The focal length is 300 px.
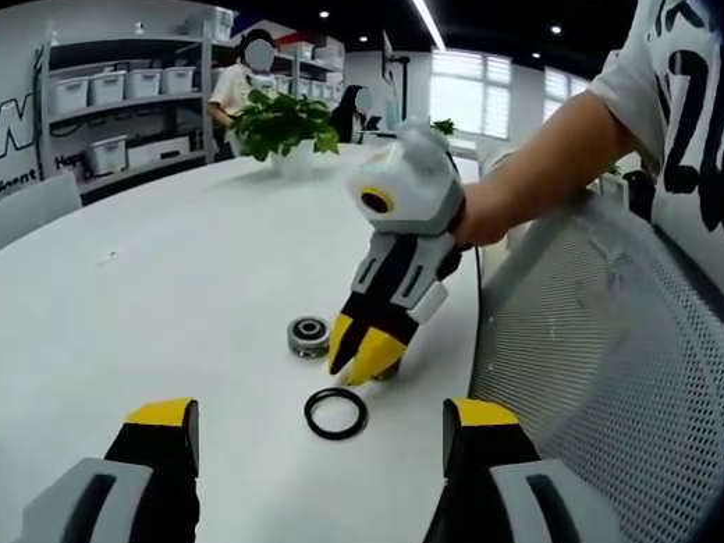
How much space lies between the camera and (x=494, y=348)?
0.284 m

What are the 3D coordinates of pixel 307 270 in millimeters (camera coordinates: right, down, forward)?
(-73, -1, 389)

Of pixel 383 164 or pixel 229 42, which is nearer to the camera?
pixel 383 164

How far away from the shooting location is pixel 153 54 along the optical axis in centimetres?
153.7

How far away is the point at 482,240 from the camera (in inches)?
9.94

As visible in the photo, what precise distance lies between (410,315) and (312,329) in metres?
0.102

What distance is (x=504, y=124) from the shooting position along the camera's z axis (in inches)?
169.67

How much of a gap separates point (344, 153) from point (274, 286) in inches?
46.18

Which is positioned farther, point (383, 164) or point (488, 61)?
point (488, 61)

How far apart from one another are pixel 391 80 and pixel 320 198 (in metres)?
1.795

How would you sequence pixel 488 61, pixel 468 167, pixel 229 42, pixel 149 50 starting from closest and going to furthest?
pixel 468 167, pixel 149 50, pixel 229 42, pixel 488 61

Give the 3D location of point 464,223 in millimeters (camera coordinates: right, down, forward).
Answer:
(85, -39, 232)

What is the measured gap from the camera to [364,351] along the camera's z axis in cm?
20.5

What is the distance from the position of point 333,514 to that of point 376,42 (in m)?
5.937

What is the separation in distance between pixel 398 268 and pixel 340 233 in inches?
11.28

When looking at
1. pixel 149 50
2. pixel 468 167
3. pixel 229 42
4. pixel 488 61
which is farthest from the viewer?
pixel 488 61

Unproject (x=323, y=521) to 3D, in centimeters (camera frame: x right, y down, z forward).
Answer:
(-1.9, 15.4, 13.2)

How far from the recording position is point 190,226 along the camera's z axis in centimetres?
51.2

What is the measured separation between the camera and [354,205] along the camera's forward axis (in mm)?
646

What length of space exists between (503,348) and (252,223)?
1.540 feet

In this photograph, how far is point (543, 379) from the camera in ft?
0.646

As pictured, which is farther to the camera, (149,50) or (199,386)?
(149,50)

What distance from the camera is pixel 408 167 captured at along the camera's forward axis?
19.7cm
